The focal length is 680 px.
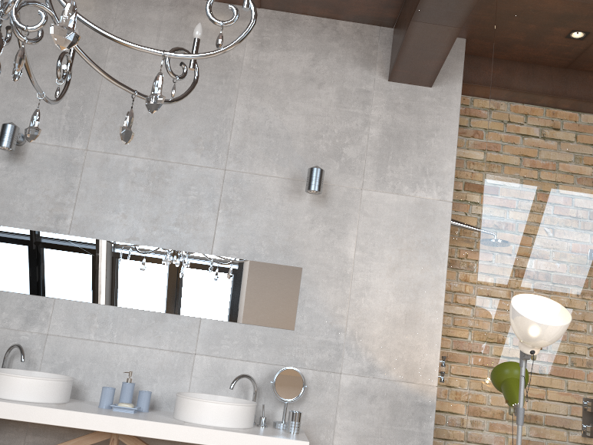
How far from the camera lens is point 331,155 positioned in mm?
4297

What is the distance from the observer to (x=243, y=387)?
4013mm

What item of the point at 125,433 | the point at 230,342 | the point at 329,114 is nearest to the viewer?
the point at 125,433

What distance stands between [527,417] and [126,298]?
7.60ft

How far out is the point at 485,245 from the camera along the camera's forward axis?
359cm

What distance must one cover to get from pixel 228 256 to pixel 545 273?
181 centimetres

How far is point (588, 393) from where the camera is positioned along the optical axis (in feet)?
11.4

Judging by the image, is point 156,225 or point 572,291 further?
point 156,225

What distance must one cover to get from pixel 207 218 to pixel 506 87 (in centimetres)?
191

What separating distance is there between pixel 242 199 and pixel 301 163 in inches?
17.1

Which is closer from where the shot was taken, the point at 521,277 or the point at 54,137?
the point at 521,277

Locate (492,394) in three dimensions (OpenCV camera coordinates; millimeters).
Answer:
(984, 865, 3449)

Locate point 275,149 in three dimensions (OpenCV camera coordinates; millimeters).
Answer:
(-131, -463, 4285)

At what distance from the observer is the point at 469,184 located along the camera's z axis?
475cm

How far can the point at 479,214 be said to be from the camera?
4714 millimetres

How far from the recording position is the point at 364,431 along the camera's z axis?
4.00m

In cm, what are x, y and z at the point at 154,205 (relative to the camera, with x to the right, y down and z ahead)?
(-87, -11, 418)

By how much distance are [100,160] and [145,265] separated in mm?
715

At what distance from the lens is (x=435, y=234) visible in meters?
4.24

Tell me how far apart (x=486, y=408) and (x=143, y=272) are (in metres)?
2.08

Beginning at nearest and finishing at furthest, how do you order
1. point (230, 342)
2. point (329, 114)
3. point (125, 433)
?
point (125, 433), point (230, 342), point (329, 114)

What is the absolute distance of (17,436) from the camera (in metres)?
3.90

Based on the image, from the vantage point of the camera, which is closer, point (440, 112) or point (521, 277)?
point (521, 277)
